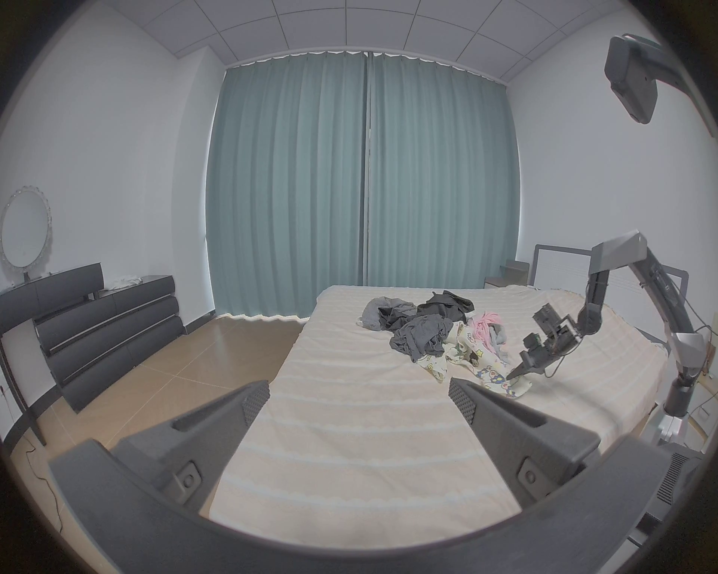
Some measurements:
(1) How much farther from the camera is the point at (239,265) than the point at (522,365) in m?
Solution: Approximately 1.39 m.
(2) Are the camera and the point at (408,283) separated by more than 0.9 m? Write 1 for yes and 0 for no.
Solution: 1
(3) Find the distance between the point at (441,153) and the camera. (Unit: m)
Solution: Estimated at 1.53 m.
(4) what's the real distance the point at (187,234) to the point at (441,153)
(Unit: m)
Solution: Roughly 2.49 m in a straight line.
